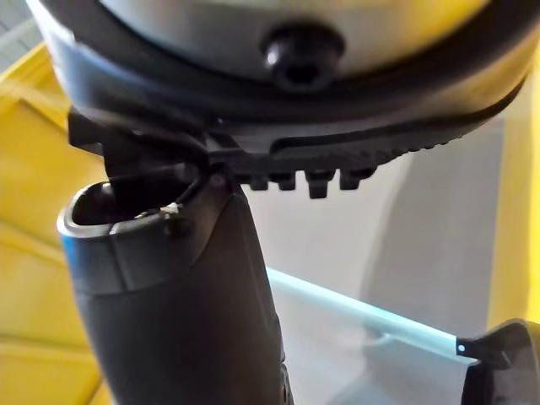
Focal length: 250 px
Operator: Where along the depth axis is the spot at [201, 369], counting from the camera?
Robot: 7.2 cm.
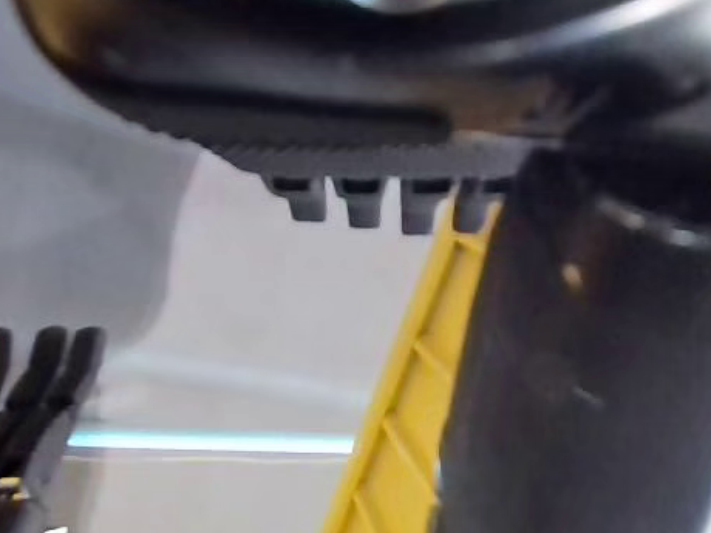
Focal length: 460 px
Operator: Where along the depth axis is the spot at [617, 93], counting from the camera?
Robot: 4.6 cm.
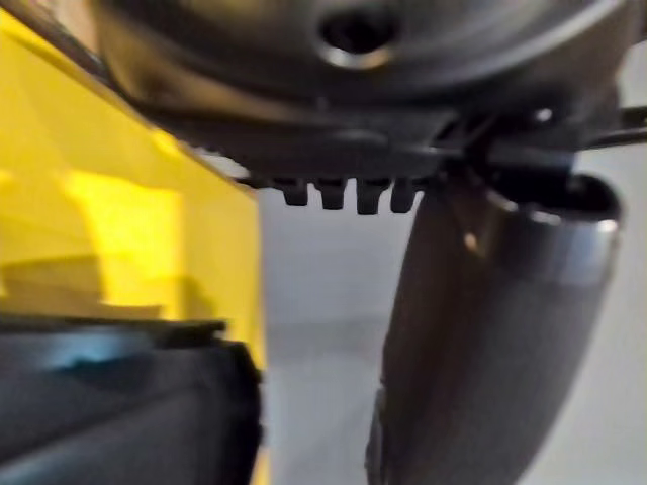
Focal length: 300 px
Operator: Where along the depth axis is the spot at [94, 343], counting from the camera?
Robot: 13.5 cm.
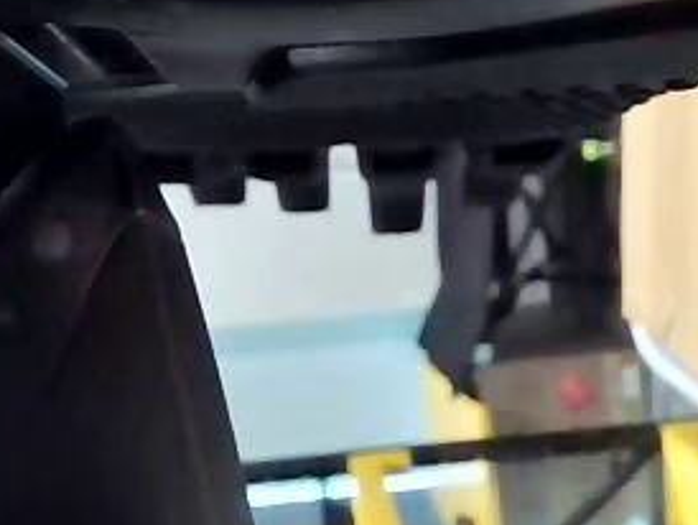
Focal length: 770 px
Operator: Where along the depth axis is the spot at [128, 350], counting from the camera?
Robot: 6.7 cm.
